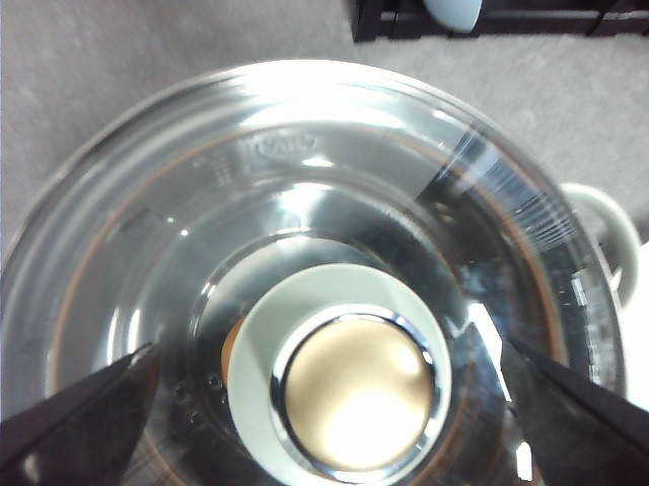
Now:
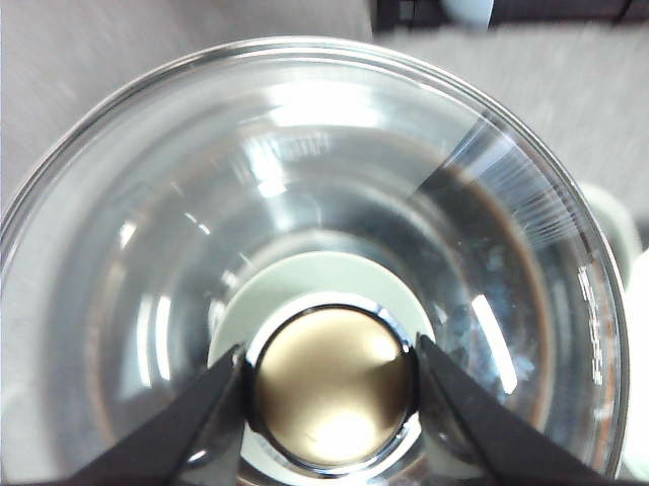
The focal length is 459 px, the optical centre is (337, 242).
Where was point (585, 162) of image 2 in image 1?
[568, 167]
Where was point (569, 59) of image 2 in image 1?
[548, 66]
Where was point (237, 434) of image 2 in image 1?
on the gripper
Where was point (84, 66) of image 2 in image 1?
[49, 70]
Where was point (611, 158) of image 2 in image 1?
[593, 163]
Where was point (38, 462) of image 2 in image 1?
out of view
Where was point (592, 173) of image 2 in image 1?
[576, 178]
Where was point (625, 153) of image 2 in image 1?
[606, 158]
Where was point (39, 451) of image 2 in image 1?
out of view
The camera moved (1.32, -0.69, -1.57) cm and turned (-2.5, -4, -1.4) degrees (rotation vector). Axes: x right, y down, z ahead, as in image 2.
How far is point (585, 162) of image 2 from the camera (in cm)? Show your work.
Same point in image 1: (568, 167)
Lens distortion: small
With the camera's turn undone = (568, 167) rotated by (2.5, 4, 1.4) degrees = (614, 149)
Shift in x = 614 − 585 = 29 px
Pixels from centre = 614 − 337 = 277 px
Depth = (focal length × move right − pixels from centre × move ahead) ÷ shift = (459 × 1.32 − 277 × (-1.57)) ÷ 29 = (605.88 − (-434.89)) ÷ 29 = 1040.77 ÷ 29 = 35.9 cm
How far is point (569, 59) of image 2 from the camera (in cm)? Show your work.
Same point in image 1: (548, 66)
Lens distortion: small
With the camera's turn undone = (548, 66) rotated by (2.5, 4, 1.4) degrees = (597, 42)
Shift in x = 597 − 569 = 28 px
Pixels from centre = 597 − 337 = 260 px
Depth = (focal length × move right − pixels from centre × move ahead) ÷ shift = (459 × 1.32 − 260 × (-1.57)) ÷ 28 = (605.88 − (-408.2)) ÷ 28 = 1014.08 ÷ 28 = 36.2 cm
